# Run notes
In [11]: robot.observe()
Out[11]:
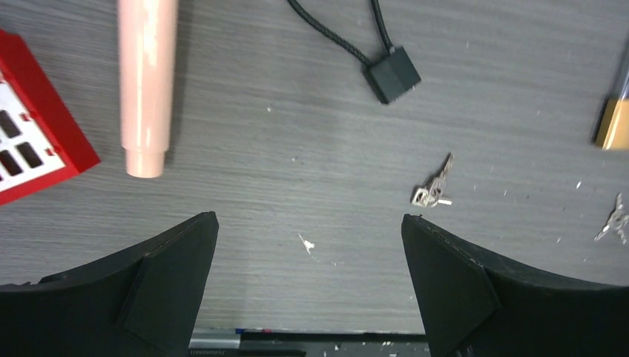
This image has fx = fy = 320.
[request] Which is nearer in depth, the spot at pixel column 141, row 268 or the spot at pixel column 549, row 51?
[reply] The spot at pixel column 141, row 268.
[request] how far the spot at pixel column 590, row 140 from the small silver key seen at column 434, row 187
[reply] Roughly 161 mm.
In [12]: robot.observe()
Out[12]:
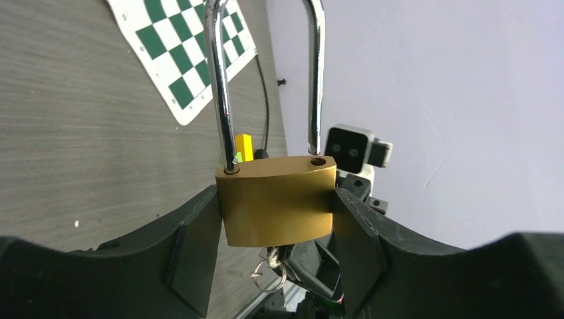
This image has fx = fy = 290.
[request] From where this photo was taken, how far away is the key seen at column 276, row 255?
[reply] Roughly 159 mm.
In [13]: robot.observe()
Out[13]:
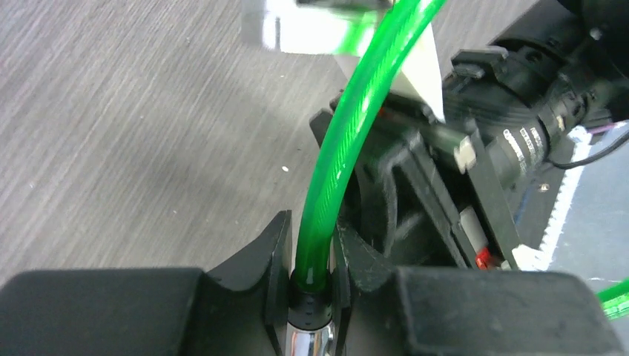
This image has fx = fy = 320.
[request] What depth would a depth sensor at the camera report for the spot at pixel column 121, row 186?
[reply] Roughly 241 mm.
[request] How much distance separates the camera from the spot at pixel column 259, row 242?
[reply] Roughly 102 mm.
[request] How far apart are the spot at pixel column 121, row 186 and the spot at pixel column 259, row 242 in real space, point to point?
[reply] Roughly 191 mm.
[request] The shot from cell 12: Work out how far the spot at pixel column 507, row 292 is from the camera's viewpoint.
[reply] Roughly 36 mm.
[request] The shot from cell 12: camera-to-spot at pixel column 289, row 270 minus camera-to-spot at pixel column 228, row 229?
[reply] Roughly 30 mm.
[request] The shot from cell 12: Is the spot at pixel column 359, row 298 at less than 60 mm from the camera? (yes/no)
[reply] No.
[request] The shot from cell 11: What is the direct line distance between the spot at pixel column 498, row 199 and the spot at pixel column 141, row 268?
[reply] Roughly 320 mm.
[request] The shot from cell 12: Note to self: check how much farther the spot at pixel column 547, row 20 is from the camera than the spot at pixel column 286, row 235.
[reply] Roughly 430 mm.
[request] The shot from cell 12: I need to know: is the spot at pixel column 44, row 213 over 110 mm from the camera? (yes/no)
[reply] Yes.
